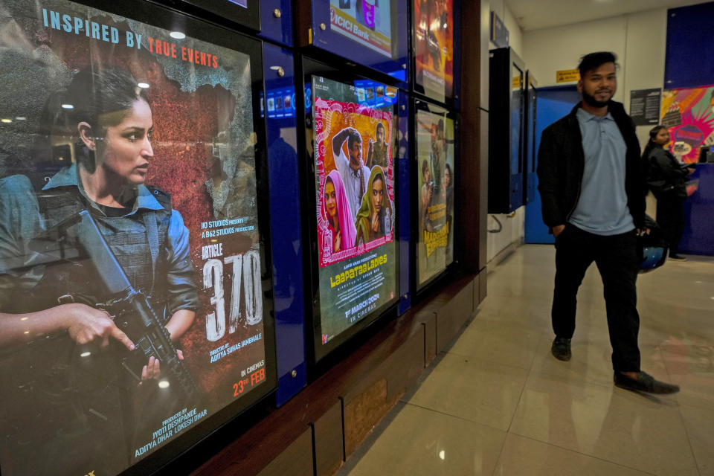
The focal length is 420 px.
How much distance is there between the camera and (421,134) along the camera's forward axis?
7.54 feet

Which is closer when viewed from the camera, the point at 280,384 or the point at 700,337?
the point at 280,384

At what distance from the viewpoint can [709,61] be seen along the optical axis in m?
5.29

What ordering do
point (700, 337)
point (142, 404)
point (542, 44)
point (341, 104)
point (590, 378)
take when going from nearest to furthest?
point (142, 404)
point (341, 104)
point (590, 378)
point (700, 337)
point (542, 44)

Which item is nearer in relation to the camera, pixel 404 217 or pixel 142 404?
pixel 142 404

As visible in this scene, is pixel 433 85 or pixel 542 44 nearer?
pixel 433 85

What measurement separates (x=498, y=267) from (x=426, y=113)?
2.92 meters

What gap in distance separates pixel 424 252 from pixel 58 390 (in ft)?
6.24

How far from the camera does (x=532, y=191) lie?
4.68m

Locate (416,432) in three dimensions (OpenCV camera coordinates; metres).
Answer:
(0.24, 0.80, 1.72)

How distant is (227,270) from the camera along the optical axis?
109cm

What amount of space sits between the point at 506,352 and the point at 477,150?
1.34 meters

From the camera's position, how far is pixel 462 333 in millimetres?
2783

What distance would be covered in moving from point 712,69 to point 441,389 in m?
5.92

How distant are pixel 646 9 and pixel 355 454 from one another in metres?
6.62

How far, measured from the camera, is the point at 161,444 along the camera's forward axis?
0.94 meters

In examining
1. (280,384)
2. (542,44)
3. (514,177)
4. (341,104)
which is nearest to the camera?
(280,384)

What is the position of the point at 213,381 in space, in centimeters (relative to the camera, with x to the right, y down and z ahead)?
(-36, 36, 106)

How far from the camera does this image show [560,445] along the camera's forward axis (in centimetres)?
161

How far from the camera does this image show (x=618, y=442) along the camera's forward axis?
1.62 metres

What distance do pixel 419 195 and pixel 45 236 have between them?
1.81 m

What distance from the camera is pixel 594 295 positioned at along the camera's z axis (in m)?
3.56

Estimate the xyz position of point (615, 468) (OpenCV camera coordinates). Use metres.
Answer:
(0.91, 0.81, 1.48)
